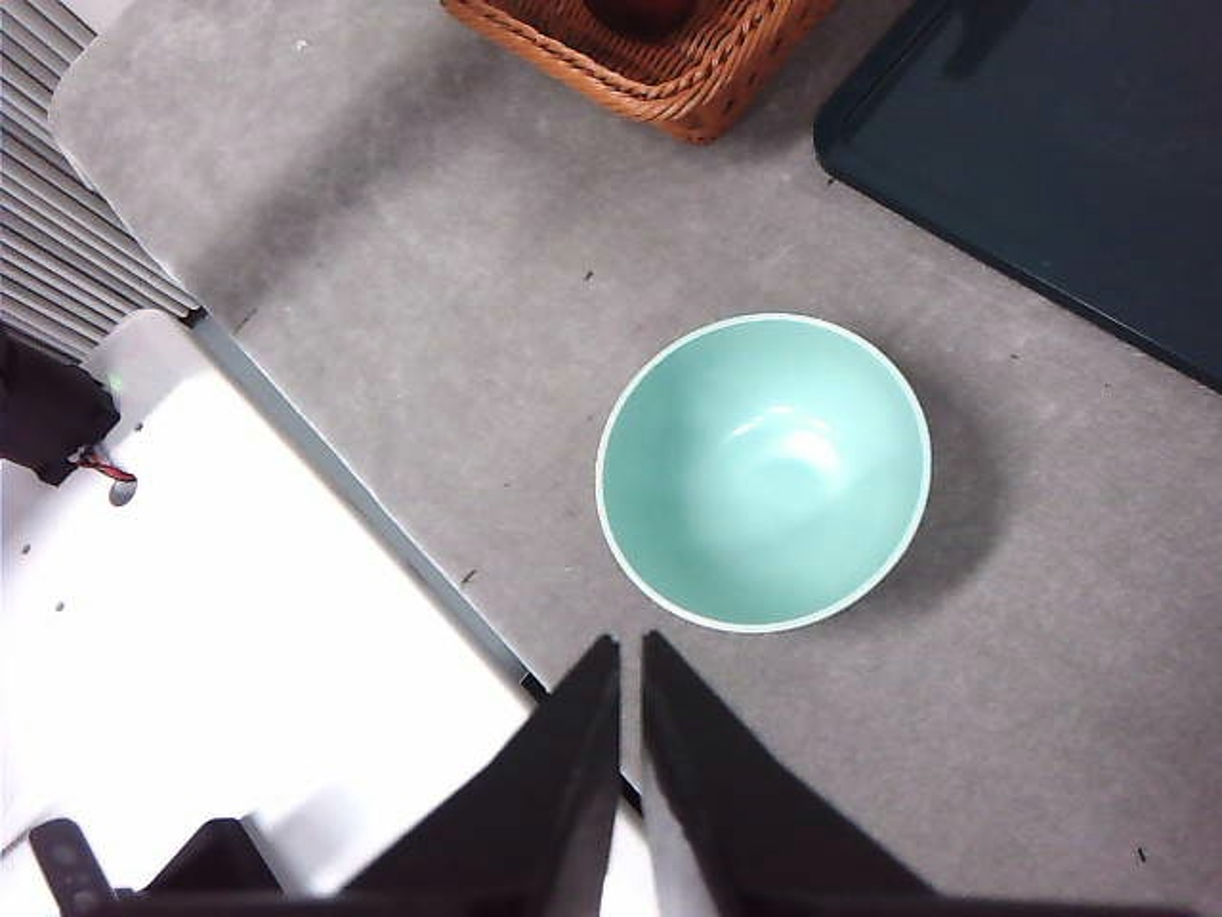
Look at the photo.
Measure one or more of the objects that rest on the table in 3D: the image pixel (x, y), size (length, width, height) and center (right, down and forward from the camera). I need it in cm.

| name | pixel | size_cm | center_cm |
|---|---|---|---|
| mint green bowl | [768, 470] | [12.0, 11.6, 4.4] | [6.0, 0.9, 33.7] |

